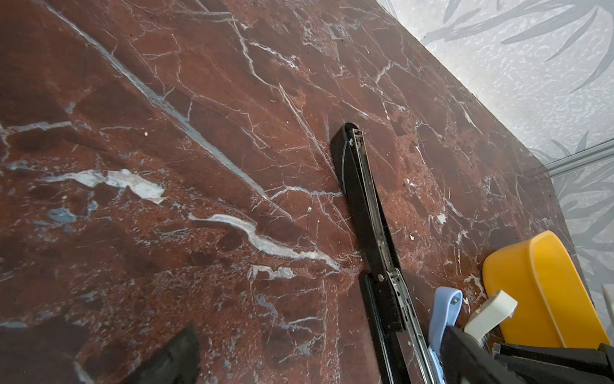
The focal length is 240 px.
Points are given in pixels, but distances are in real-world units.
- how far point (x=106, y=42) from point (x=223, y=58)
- 8.2 centimeters or so.
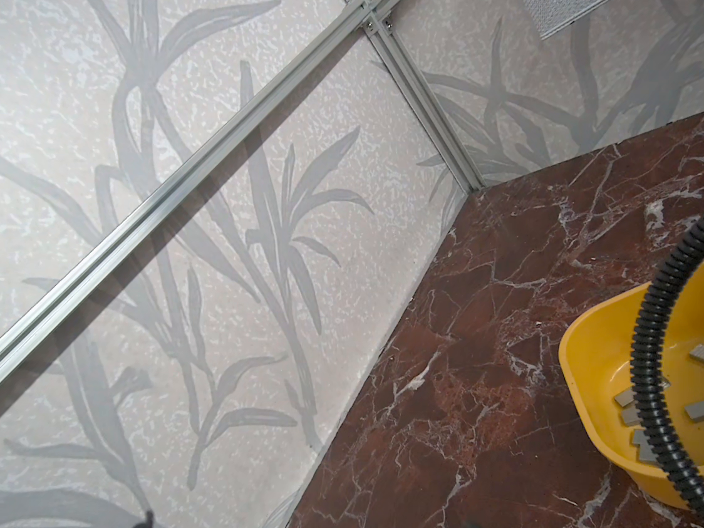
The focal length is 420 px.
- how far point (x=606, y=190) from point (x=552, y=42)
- 25.2 centimeters or so.
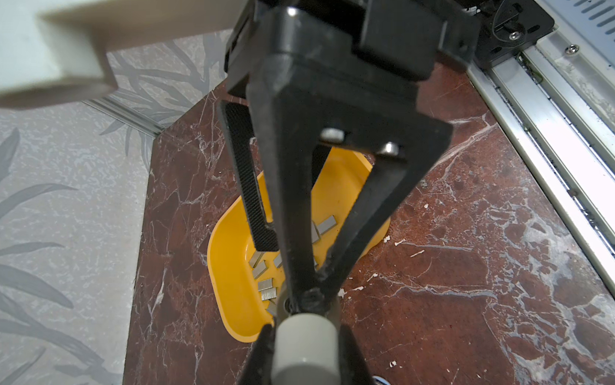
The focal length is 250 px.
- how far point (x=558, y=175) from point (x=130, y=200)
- 82.0 centimeters or so.
